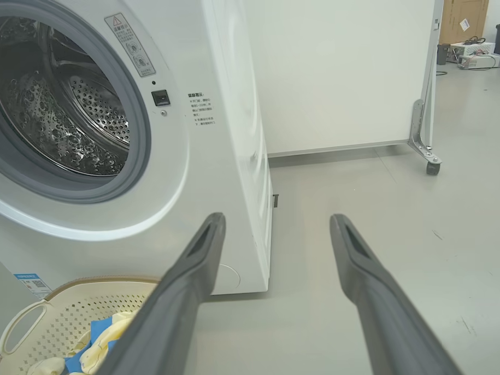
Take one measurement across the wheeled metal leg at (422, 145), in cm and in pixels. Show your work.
Physical size ~ 24.2 cm
Edge pixels: (412, 111), (431, 174)
Size in the image = sqrt((431 - 412)**2 + (174 - 111)**2) = 66 px
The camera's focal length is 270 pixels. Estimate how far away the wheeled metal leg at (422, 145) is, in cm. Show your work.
Depth = focal length * physical size / size in the image = 270 * 24.2 / 66 = 99.0 cm
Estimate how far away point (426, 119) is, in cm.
99.1
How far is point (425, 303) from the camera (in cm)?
54.1
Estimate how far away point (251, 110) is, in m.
0.584
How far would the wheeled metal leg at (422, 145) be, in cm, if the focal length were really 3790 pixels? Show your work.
Depth = focal length * physical size / size in the image = 3790 * 24.2 / 66 = 1389.7 cm
